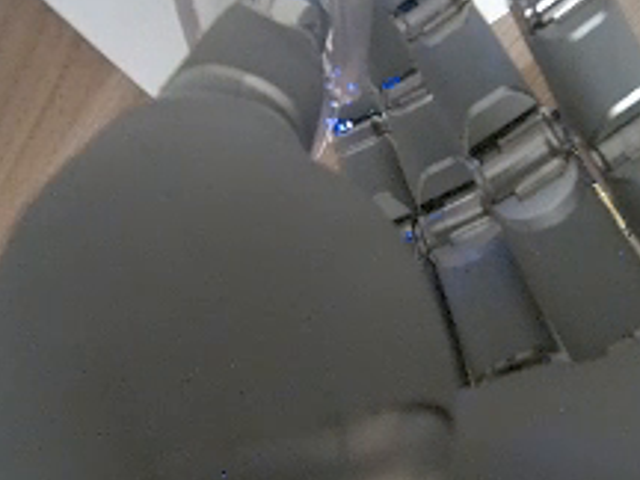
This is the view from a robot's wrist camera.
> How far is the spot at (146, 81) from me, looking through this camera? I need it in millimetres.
218mm, roughly.
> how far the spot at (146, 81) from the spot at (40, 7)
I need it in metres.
Somewhere around 0.037m.
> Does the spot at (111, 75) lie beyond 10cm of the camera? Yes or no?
yes
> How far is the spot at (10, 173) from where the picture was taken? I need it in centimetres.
Estimated at 25.3cm.
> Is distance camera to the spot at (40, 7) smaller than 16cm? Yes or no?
no
